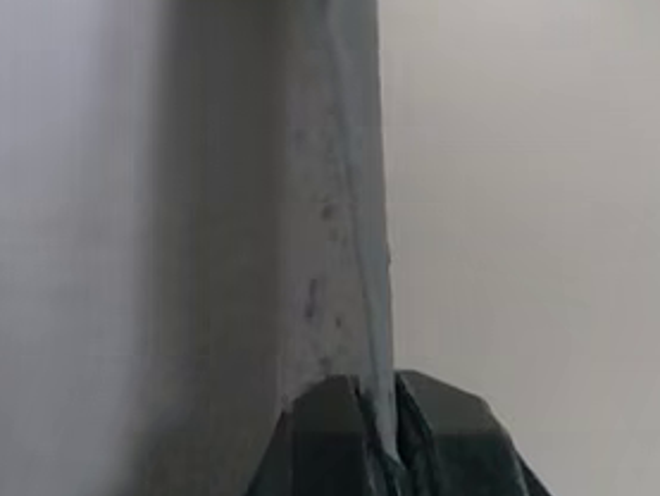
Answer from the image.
Question: How much distance separates the camera from point (160, 258)?
Answer: Estimated at 107 millimetres.

Question: Kindly provide the distance between point (63, 168) and point (8, 385).
Answer: About 28 millimetres apart.

Question: Estimate how far from the lens point (623, 454) is.
Answer: The depth is 109 millimetres.

Question: What distance is point (380, 332) from the camera at?
Answer: Its depth is about 92 millimetres.

